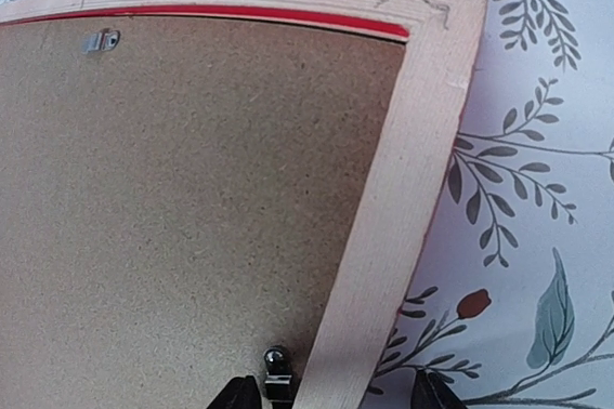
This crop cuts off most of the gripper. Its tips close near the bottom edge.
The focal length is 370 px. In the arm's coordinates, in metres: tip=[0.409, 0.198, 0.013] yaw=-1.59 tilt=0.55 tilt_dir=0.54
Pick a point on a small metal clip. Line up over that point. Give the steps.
Small metal clip: pixel (279, 380)
Spot straight below the gripper: (333, 393)
Offset right in the image ≈ -0.017 m
Offset up in the image ≈ 0.002 m
Image right, in the arm's axes = (cos(yaw), sin(yaw)) = (cos(-1.59), sin(-1.59)) = (-0.019, -1.000)
Image up, in the arm's axes = (-sin(yaw), cos(yaw)) = (1.000, -0.019)
Move = offset right × image right + offset up × image up = -0.017 × (-0.019, -1.000) + 0.002 × (1.000, -0.019) = (0.002, 0.017) m
Target = tip + move = (0.409, 0.198) + (0.002, 0.017) = (0.411, 0.215) m
Length of the move = √(0.002² + 0.017²) = 0.017 m
Lined up before moving (within 0.02 m)? 0.017 < 0.02, so yes
